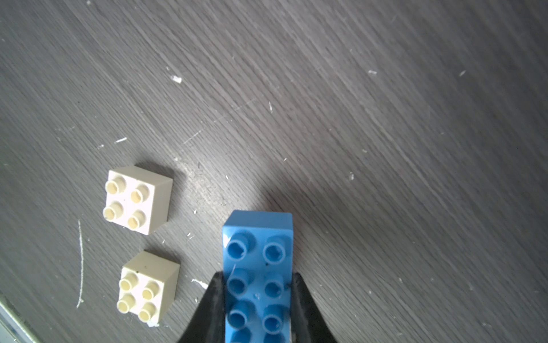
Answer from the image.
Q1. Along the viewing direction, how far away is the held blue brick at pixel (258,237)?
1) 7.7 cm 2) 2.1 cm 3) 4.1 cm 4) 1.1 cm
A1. 1

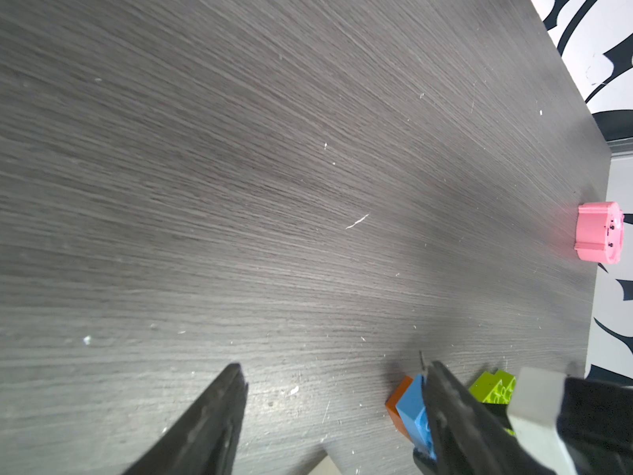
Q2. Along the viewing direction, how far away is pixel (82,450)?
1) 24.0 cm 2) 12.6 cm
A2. 2

